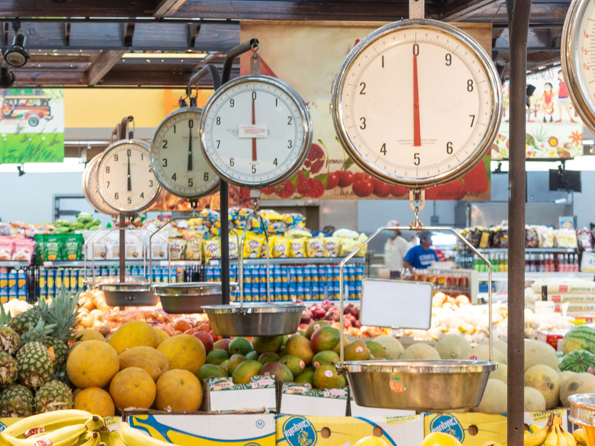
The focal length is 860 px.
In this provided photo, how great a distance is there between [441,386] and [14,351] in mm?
2235

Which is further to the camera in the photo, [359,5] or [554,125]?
[554,125]

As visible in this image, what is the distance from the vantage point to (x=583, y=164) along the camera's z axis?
43.2 ft

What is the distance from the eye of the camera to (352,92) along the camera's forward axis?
2038 millimetres

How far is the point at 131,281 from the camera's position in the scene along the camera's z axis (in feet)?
17.2

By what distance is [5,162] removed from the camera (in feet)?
28.0

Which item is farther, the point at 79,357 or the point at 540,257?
the point at 540,257

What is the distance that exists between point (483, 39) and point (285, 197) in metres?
1.43

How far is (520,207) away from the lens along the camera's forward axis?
1809 mm

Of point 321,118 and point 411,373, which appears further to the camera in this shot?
point 321,118

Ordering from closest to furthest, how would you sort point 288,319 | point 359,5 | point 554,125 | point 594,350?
point 288,319 → point 594,350 → point 359,5 → point 554,125

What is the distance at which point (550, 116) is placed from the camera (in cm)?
770

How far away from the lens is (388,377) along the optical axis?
1.78 m

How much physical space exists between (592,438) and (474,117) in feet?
3.16

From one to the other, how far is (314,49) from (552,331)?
2.20m

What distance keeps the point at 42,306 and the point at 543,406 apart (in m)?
2.12

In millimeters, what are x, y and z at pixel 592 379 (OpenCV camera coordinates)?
(1176, 625, 3327)

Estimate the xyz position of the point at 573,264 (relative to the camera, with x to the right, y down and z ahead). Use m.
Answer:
(2.90, 0.43, 8.81)

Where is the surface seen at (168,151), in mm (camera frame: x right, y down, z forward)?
(-611, -343, 4156)

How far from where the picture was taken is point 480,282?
27.1 ft

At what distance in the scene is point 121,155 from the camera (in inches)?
196

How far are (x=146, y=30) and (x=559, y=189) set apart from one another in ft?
27.3

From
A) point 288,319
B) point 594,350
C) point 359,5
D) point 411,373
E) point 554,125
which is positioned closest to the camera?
point 411,373
